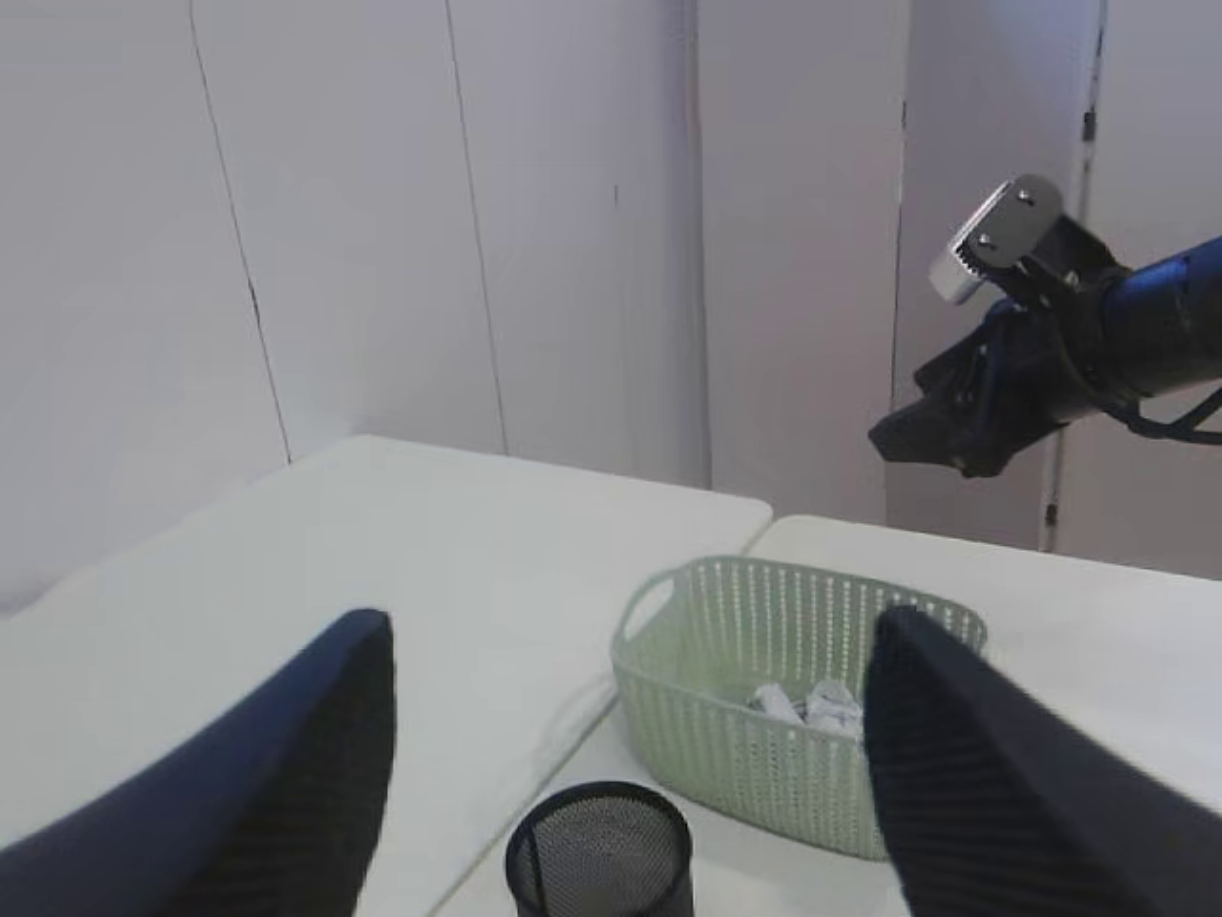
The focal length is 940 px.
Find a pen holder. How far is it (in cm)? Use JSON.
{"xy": [598, 860], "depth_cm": 46.3}
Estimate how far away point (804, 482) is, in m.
2.08
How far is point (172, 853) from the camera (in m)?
0.07
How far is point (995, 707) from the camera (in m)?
0.09
